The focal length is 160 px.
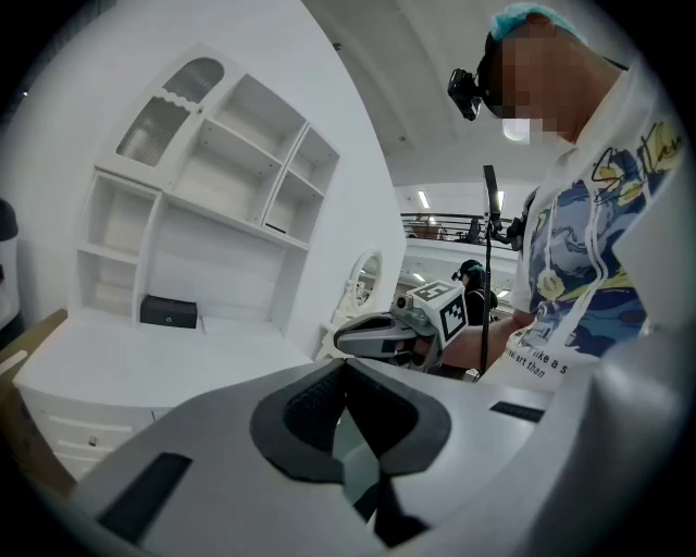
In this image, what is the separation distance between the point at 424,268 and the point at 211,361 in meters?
4.762

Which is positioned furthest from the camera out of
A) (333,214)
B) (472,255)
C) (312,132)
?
(472,255)

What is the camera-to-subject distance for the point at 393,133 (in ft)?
12.923

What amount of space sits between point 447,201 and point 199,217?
5.624 meters

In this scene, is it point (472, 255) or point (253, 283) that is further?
point (472, 255)

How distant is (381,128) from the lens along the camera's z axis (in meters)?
3.913

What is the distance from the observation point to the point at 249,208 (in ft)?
2.529

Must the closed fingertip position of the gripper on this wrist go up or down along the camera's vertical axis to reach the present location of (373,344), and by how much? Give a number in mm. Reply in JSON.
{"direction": "down", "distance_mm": 27}

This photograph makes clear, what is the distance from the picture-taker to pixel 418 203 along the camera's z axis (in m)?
4.699

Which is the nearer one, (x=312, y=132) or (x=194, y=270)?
(x=194, y=270)

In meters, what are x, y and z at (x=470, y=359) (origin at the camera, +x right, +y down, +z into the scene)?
(0.196, 0.130, 0.209)

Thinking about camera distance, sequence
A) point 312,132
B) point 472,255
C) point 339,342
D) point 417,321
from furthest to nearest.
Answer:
1. point 472,255
2. point 312,132
3. point 417,321
4. point 339,342

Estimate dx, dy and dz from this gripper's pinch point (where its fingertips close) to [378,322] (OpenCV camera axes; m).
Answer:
(0.042, 0.015, 0.136)

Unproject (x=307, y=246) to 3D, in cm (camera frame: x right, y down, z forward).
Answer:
(-21.0, -16.8, 84.3)

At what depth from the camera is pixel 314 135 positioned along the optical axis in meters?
0.727

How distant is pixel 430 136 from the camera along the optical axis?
3.666m

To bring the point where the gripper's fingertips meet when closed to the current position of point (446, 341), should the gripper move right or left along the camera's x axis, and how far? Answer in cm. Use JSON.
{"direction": "right", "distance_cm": 12.7}

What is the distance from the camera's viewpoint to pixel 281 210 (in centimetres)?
91.7

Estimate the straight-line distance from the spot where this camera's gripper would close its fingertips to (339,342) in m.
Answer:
0.085

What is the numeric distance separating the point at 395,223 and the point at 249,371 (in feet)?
7.335

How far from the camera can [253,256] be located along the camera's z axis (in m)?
0.850

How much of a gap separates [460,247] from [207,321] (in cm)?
470.4

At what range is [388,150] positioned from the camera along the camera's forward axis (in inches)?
170.84

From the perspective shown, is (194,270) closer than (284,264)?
Yes

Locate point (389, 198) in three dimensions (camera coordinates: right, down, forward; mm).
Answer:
(548, -1021, 1941)

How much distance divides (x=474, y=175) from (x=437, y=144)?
1.409 m

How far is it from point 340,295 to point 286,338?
0.744 meters
